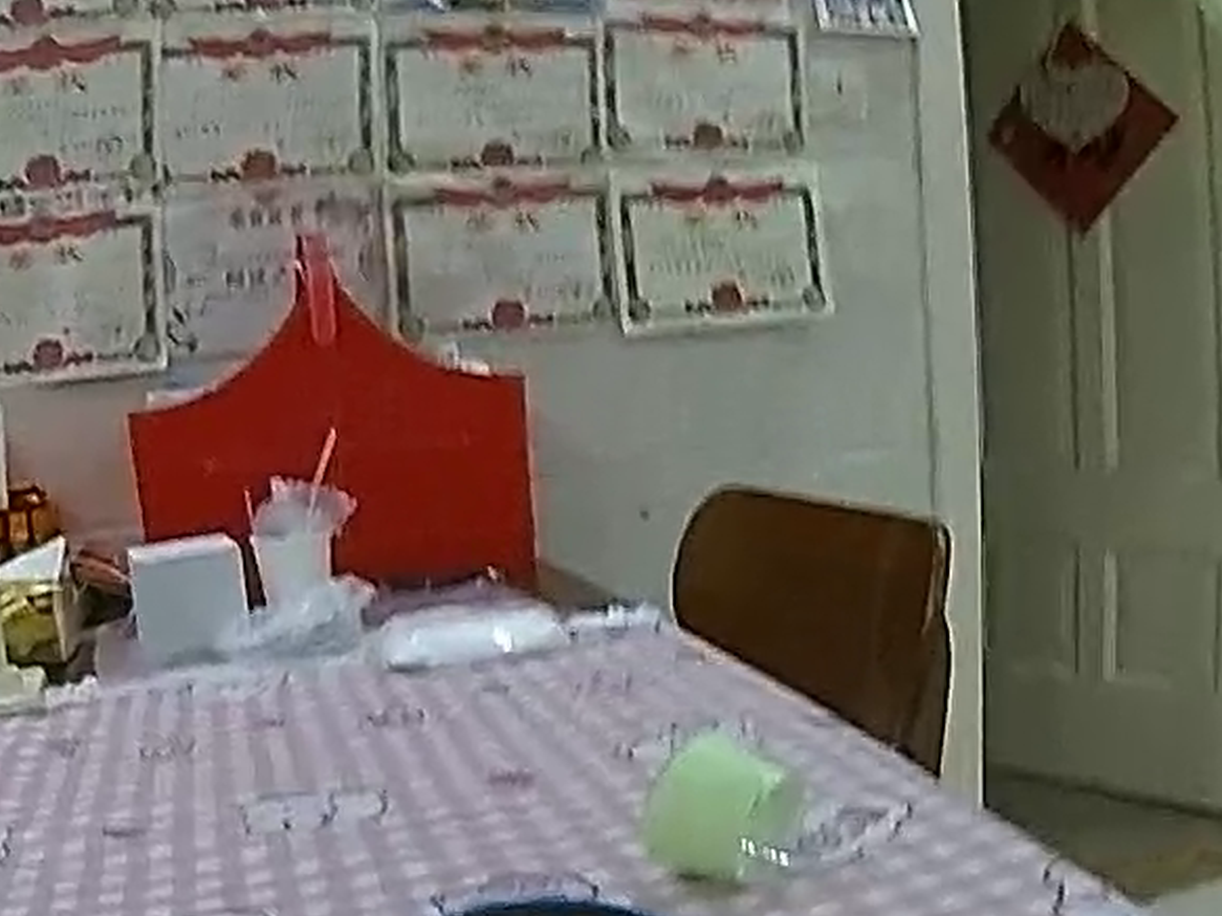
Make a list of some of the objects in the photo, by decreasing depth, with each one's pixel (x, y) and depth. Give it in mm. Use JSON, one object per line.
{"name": "white paper cup", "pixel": [292, 562], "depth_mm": 1063}
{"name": "brown wooden chair", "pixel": [839, 604], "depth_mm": 1033}
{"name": "white box", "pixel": [189, 596], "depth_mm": 1027}
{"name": "light green cup", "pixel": [719, 810], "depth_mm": 520}

